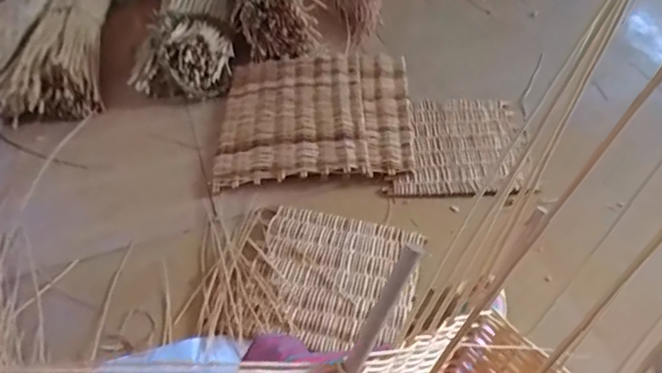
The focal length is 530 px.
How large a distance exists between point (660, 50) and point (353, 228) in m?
1.080

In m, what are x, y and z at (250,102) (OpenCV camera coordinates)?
(-0.203, -0.210, 1.334)

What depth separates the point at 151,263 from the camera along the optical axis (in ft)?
3.561

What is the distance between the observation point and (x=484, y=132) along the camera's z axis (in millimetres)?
1249

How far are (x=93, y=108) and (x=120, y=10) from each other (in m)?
0.427

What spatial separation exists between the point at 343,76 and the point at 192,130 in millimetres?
404

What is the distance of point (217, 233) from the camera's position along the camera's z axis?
3.674ft

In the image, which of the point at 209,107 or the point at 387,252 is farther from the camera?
the point at 209,107

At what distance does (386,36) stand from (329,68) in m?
0.240

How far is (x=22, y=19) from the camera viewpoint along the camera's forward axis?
4.588 ft

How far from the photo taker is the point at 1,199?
1.164 m

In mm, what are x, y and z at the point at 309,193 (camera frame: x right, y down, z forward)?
(-48, 16, 1182)

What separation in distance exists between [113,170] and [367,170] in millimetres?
600

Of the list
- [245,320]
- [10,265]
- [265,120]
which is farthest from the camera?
[265,120]

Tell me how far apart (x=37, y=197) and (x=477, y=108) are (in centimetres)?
104.6

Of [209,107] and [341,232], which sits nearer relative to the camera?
[341,232]

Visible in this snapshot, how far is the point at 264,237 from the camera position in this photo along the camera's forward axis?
110.1cm

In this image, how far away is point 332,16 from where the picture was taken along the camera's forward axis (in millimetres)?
1439

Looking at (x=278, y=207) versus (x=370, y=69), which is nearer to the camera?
(x=278, y=207)

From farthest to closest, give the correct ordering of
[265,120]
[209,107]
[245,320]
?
[209,107] > [265,120] > [245,320]

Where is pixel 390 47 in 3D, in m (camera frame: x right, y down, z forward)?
(0.166, -0.390, 1.492)

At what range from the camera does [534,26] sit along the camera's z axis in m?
1.538

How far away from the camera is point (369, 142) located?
1.235m
